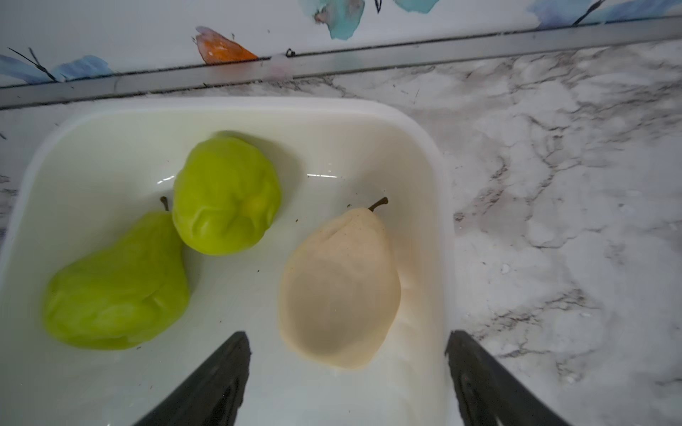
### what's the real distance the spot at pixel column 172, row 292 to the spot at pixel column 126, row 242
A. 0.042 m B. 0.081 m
A

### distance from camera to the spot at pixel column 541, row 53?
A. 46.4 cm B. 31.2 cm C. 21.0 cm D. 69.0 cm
C

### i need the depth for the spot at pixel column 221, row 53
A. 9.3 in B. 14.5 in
A

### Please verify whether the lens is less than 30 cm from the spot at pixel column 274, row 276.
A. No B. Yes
B

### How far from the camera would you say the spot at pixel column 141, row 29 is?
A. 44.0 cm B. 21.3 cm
B

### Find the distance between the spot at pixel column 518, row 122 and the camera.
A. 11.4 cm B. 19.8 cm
B

